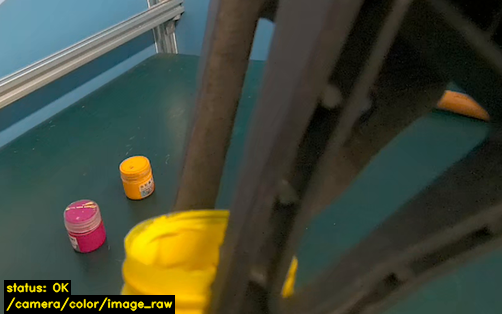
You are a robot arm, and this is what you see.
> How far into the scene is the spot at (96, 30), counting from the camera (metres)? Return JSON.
{"estimate_m": 0.663}
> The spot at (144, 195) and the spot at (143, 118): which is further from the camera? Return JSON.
{"estimate": "spot at (143, 118)"}
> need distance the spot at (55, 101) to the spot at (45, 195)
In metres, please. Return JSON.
{"estimate_m": 0.233}
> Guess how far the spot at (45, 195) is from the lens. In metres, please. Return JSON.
{"estimate_m": 0.425}
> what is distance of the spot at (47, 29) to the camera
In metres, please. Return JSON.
{"estimate_m": 0.580}
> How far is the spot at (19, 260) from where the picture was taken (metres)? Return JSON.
{"estimate_m": 0.353}
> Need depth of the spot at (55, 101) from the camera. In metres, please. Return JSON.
{"estimate_m": 0.604}
